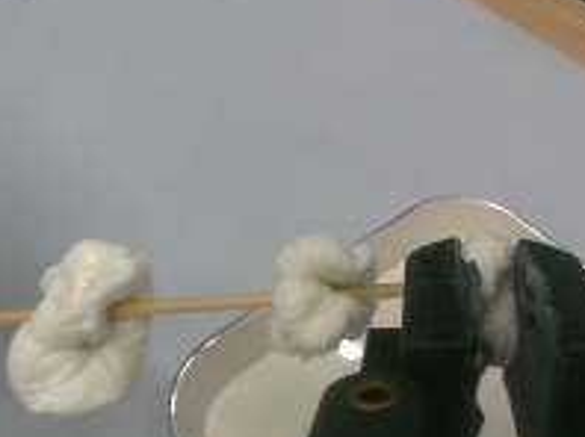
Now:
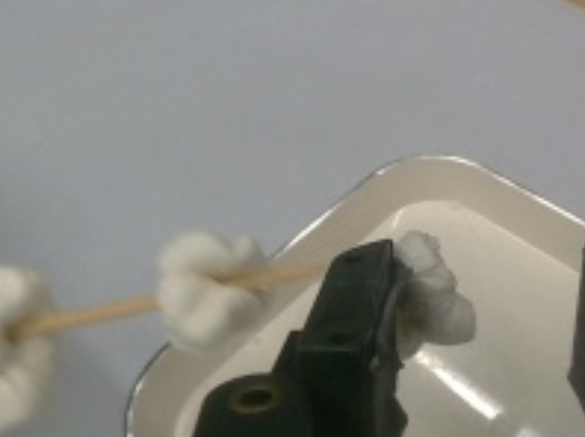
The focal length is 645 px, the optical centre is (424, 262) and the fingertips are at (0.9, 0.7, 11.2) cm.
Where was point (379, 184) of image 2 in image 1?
[419, 217]
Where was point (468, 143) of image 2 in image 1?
[500, 191]
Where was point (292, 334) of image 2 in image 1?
[381, 332]
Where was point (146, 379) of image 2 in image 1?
[185, 373]
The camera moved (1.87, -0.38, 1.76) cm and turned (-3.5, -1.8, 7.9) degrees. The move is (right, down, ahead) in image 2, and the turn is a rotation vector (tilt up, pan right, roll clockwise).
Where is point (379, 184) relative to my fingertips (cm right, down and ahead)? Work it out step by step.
Match in image 1: (419, 217)
Lens distortion: small
Without the rotation = (419, 217) rotated by (3.5, 1.8, -7.9) degrees = (430, 177)
Shift in x = 430 - 379 = 51 px
Pixels from centre = 430 - 424 = 6 px
Depth = (focal length * move right - pixels from centre * move ahead) / shift = (645 * 1.87 - 6 * 1.76) / 51 = (1206.15 - 10.56) / 51 = 1195.59 / 51 = 23.4 cm
Right of the camera = (x - centre x) * depth / focal length = (379 - 424) * 23.4 / 645 = -1.6 cm
Down from the camera = (y - centre y) * depth / focal length = (184 - 262) * 23.4 / 645 = -2.8 cm
From the fingertips = (right, down, depth) - fingertips = (-1.6, -2.8, 23.4) - (0.9, 0.7, 11.2) = (-2.5, -3.5, 12.2) cm
Between the fingers? no
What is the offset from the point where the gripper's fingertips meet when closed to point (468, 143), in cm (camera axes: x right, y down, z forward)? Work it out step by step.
Match in image 1: (500, 191)
Lens distortion: small
Without the rotation = (500, 191) rotated by (3.5, 1.8, -7.9) degrees = (508, 139)
Shift in x = 508 - 468 = 40 px
Pixels from centre = 508 - 424 = 84 px
Depth = (focal length * move right - pixels from centre * move ahead) / shift = (645 * 1.87 - 84 * 1.76) / 40 = (1206.15 - 147.84) / 40 = 1058.31 / 40 = 26.5 cm
Right of the camera = (x - centre x) * depth / focal length = (468 - 424) * 26.5 / 645 = 1.8 cm
Down from the camera = (y - centre y) * depth / focal length = (143 - 262) * 26.5 / 645 = -4.9 cm
From the fingertips = (right, down, depth) - fingertips = (1.8, -4.9, 26.5) - (0.9, 0.7, 11.2) = (0.9, -5.6, 15.3) cm
Between the fingers? no
